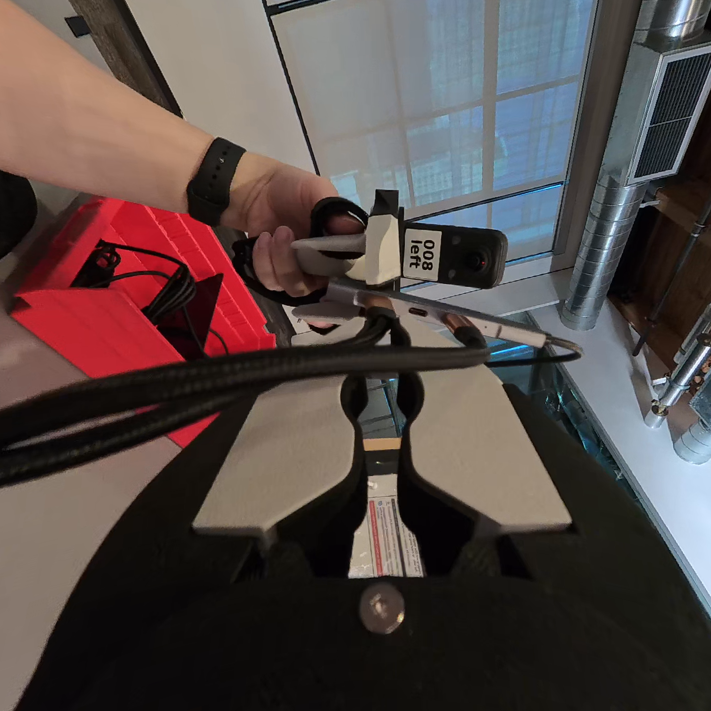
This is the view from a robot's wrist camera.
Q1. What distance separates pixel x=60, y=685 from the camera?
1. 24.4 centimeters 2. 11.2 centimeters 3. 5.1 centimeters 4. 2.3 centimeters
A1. 3

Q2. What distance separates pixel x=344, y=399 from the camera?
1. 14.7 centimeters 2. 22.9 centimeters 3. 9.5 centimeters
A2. 3

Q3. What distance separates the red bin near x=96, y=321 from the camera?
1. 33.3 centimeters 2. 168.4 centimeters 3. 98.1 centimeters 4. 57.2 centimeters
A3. 1

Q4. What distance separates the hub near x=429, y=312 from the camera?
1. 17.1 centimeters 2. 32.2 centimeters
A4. 1

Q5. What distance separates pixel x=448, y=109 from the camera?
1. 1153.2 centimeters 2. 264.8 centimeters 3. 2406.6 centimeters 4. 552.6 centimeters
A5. 2

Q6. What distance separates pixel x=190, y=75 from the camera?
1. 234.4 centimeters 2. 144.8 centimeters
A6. 1

